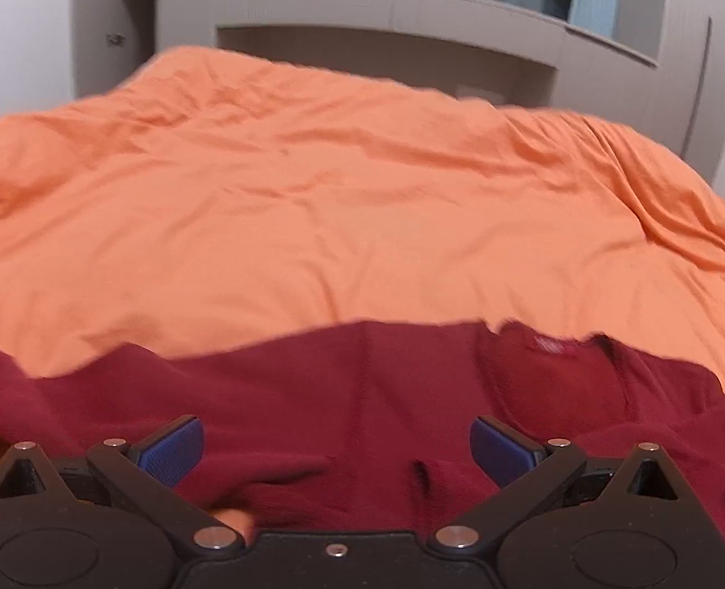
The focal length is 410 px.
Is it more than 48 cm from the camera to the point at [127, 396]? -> No
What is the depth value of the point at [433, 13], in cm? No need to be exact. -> 130 cm
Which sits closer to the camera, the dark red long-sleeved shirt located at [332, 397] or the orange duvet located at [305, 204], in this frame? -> The dark red long-sleeved shirt
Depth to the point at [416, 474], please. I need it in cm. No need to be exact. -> 23 cm
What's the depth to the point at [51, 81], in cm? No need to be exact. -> 113 cm
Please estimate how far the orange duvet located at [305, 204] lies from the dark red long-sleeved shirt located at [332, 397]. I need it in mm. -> 321 mm
